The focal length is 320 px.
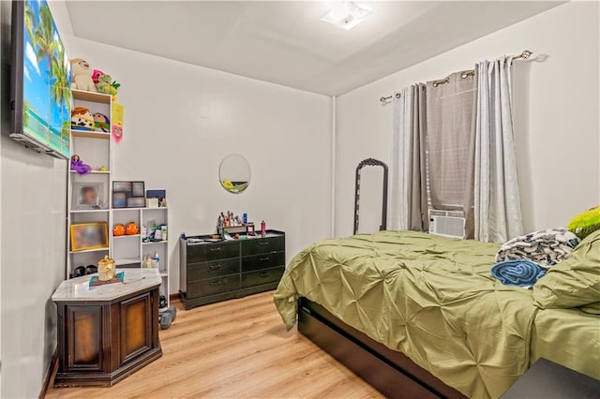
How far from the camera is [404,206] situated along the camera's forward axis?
356 cm

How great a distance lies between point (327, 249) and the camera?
95.9 inches

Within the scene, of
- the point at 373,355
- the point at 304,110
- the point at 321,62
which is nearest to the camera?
the point at 373,355

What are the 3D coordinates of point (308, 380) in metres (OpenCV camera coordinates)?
(0.06, 1.17, 2.03)

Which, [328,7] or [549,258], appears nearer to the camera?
[549,258]

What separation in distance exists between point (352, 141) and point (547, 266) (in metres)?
3.19

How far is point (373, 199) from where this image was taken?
4180 millimetres

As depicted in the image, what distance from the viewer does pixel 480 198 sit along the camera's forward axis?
2.86 metres

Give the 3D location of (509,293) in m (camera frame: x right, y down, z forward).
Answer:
(0.93, 0.42, 1.40)

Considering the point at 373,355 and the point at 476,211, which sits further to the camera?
the point at 476,211

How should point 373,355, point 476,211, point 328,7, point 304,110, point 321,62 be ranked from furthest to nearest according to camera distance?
point 304,110 > point 321,62 > point 476,211 > point 328,7 > point 373,355

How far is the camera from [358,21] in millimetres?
2543

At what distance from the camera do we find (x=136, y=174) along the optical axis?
10.7 ft

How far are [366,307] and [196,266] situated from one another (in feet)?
6.47

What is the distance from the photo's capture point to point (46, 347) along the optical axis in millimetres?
1886

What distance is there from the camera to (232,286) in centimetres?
351

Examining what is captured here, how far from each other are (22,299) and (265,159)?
301 centimetres

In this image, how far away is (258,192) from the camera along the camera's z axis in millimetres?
4105

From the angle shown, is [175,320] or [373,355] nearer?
[373,355]

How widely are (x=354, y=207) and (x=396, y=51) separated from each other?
199 cm

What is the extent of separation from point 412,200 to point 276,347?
2091mm

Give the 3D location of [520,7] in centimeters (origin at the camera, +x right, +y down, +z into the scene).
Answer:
(173, -151, 247)

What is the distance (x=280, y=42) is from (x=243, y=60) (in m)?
0.61
